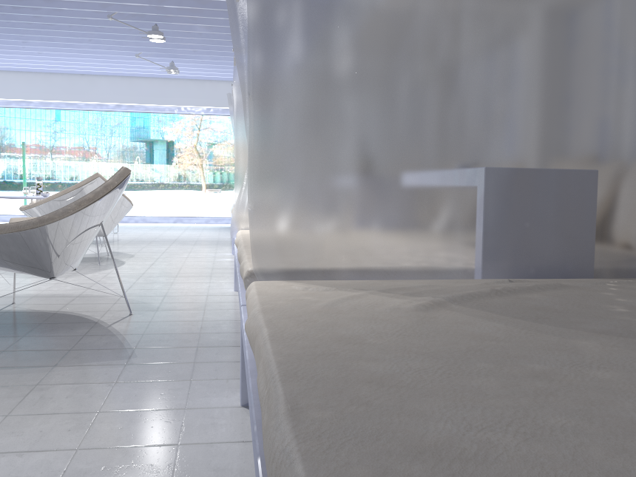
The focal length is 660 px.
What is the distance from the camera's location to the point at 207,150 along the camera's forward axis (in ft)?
42.6

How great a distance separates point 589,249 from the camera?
2.21 m

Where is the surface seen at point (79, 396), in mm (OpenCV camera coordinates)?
(-751, 497, 2102)

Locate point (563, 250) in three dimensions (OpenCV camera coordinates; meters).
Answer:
(0.82, 0.04, 2.18)

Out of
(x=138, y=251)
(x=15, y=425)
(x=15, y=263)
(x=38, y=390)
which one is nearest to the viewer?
(x=15, y=425)

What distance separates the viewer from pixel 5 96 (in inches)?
423

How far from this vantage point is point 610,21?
2.14 metres

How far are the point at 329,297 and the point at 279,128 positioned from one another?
68 cm

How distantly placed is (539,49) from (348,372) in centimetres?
156

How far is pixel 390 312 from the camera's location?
1.39 meters

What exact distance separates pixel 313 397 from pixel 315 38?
1.42 meters

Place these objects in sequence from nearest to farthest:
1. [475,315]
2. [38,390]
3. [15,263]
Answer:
[475,315] < [38,390] < [15,263]

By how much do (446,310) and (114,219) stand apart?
15.7 feet

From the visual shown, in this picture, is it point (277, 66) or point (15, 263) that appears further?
point (15, 263)

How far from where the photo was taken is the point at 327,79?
2044 mm

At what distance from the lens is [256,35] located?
78.1 inches

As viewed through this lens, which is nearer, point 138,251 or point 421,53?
point 421,53

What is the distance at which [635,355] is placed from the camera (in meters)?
1.07

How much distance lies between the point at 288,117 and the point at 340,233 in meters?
0.40

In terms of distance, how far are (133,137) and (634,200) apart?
11692 mm

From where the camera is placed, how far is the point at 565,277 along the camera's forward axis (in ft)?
7.17

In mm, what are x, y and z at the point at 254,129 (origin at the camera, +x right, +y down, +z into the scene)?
(-196, -334, 2020)

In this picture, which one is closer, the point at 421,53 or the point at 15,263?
the point at 421,53
